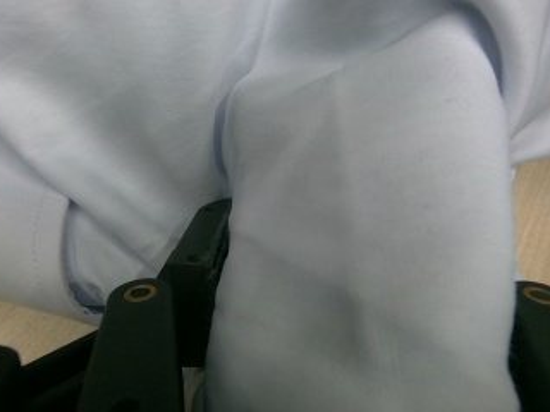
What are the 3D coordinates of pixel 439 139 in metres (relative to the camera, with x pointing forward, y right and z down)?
(0.060, 0.027, -0.011)

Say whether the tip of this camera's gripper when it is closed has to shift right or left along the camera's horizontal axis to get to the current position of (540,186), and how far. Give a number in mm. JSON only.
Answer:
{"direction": "right", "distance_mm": 82}

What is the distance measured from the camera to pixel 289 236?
7.0cm

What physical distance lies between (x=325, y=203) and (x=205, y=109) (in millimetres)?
42

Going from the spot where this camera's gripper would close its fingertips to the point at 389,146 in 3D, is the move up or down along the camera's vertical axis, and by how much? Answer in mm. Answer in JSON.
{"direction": "up", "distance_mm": 18}

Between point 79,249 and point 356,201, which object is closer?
point 356,201

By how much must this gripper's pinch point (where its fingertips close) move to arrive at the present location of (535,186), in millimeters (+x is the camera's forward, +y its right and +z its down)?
(16, 80, -15)

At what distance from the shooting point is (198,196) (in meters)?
0.099

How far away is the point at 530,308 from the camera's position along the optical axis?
0.212ft

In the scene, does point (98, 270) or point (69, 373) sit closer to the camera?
point (69, 373)

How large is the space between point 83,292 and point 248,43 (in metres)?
0.073

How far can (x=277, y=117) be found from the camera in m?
0.079

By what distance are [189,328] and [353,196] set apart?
0.134 feet

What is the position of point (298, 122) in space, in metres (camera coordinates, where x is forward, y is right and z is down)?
(0.075, 0.005, -0.017)

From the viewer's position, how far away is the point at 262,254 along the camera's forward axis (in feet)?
0.241

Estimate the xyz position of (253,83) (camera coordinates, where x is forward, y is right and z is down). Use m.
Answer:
(0.087, -0.005, -0.029)

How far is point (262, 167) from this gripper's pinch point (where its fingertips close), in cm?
4.1

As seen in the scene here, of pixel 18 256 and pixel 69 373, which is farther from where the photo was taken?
pixel 18 256

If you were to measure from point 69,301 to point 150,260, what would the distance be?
0.069 feet

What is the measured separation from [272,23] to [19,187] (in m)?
0.074

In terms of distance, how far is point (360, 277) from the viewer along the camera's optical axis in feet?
0.199

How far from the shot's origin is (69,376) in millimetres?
63

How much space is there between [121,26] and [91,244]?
0.052 m

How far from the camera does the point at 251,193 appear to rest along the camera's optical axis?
0.262ft

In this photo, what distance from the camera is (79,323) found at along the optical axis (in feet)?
0.323
